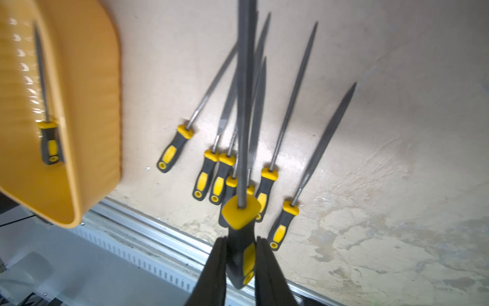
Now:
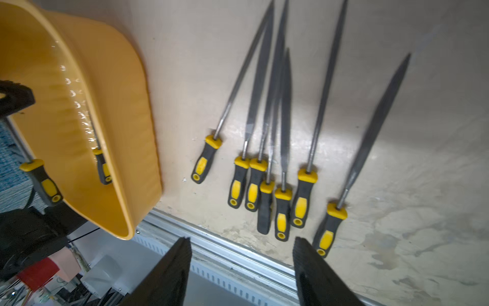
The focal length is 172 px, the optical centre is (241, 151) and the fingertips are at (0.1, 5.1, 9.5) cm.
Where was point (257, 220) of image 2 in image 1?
[220, 213]
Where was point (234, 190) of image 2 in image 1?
[200, 182]
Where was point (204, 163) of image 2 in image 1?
[172, 152]
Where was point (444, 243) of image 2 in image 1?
[367, 238]
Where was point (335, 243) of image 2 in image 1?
[286, 238]
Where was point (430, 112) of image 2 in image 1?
[366, 131]
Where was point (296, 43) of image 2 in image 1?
[273, 55]
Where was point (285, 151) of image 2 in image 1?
[253, 150]
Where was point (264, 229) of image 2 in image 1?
[225, 222]
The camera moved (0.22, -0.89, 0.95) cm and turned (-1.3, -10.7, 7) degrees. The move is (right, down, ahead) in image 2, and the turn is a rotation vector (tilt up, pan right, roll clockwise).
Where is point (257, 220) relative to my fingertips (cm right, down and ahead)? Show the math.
In image 1: (220, 213)
Lens distortion: small
Corrected for the turn = (220, 213) rotated by (1.3, 10.7, -7) degrees = (260, 209)
Shift in y = 209 - 220 = -11 px
Pixels from centre = 209 - 151 = 58 px
Depth = (focal length * move down - pixels from centre * move ahead) / shift = (172 * (-0.89) - 58 * 0.95) / (-11) = (-153.08 - 55.1) / (-11) = -208.18 / (-11) = 18.9 cm
Right of the camera: about 1.8 cm
Down from the camera: about 7.0 cm
Offset = (right, down, depth) - fingertips = (1.8, 7.0, 18.9) - (0.1, 5.1, 9.5) = (1.7, 1.9, 9.4) cm
Between the fingers? no
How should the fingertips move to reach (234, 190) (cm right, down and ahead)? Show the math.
In image 1: (200, 182)
Lens distortion: small
Corrected for the turn = (200, 182) rotated by (1.3, 10.7, -7) degrees = (237, 180)
Shift in y = 180 - 190 = -10 px
Pixels from centre = 180 - 151 = 29 px
Depth = (focal length * move down - pixels from centre * move ahead) / shift = (172 * (-0.89) - 29 * 0.95) / (-10) = (-153.08 - 27.55) / (-10) = -180.63 / (-10) = 18.1 cm
Right of the camera: about -0.8 cm
Down from the camera: about 3.8 cm
Offset = (right, down, depth) - fingertips = (-0.8, 3.8, 18.1) - (0.1, 5.1, 9.5) = (-0.9, -1.3, 8.6) cm
Between the fingers? no
